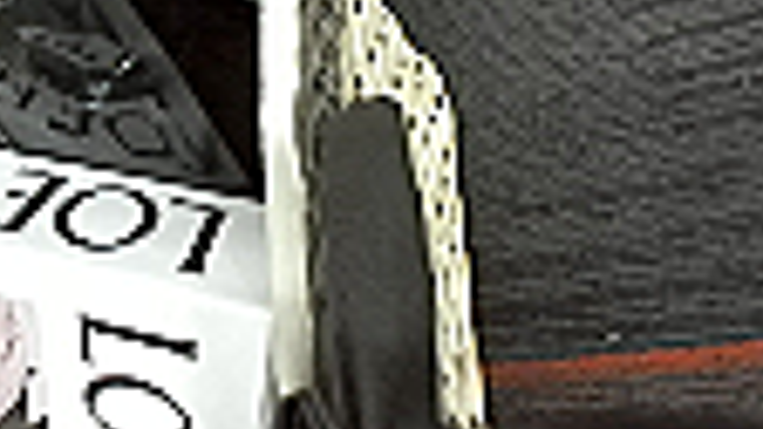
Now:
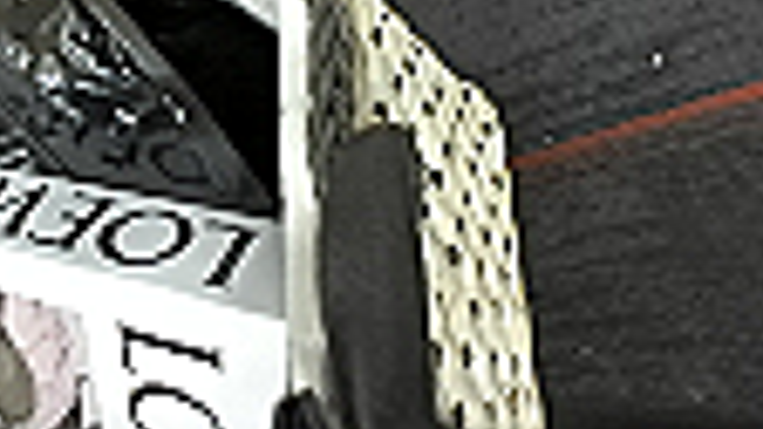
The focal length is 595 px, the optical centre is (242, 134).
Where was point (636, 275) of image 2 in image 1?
out of view
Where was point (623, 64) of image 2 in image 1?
[762, 241]
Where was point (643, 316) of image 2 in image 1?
out of view
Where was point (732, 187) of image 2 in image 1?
out of view
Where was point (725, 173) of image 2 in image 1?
out of view
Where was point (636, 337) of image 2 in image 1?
out of view
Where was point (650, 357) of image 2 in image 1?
out of view
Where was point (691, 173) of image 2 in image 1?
out of view
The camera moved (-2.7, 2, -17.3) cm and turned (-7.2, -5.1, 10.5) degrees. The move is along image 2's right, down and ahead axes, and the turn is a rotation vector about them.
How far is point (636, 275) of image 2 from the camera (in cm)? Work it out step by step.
In image 1: out of view, so can't triangulate
Depth ≈ 36.8 cm
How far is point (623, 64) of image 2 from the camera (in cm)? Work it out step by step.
In image 1: (762, 241)
Lens distortion: small
Without the rotation = (762, 241) rotated by (7.2, 5.1, -10.5) degrees = (866, 62)
Shift in x = 866 − 623 = 243 px
Pixels from centre = 866 − 242 = 624 px
Depth = (focal length × move right − pixels from centre × move ahead) ÷ shift = (595 × (-2.7) − 624 × (-17.3)) ÷ 243 = (-1606.5 − (-10795.2)) ÷ 243 = 9188.7 ÷ 243 = 37.8 cm
